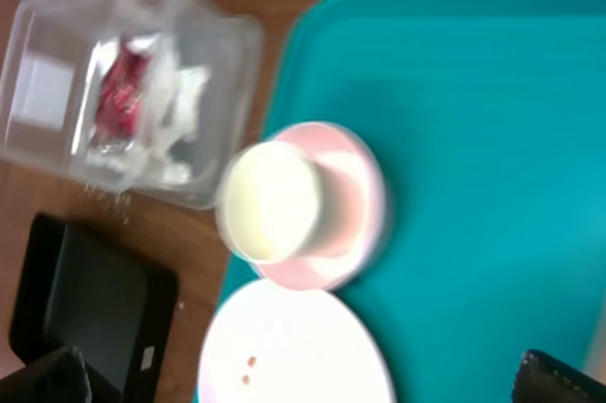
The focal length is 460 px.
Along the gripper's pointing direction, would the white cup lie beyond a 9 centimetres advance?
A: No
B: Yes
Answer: B
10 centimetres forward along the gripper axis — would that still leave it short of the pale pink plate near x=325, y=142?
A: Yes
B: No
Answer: A
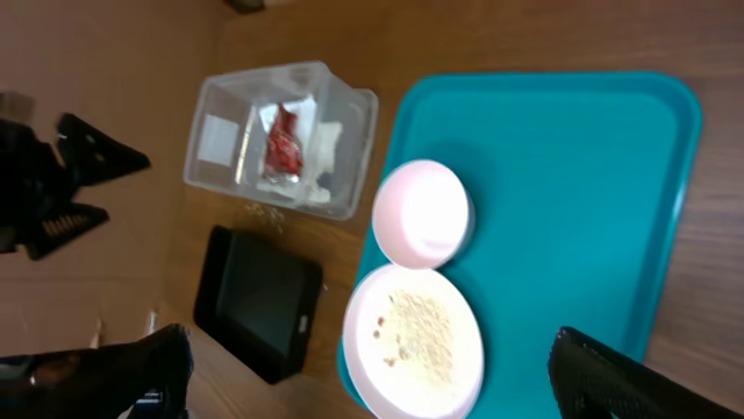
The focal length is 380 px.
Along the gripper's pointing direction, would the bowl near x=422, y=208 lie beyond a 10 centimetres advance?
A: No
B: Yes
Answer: B
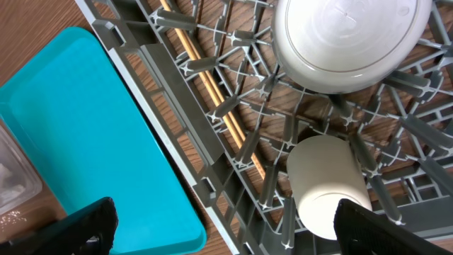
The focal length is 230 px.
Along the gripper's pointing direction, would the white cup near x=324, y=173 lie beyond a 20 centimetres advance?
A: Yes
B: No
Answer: B
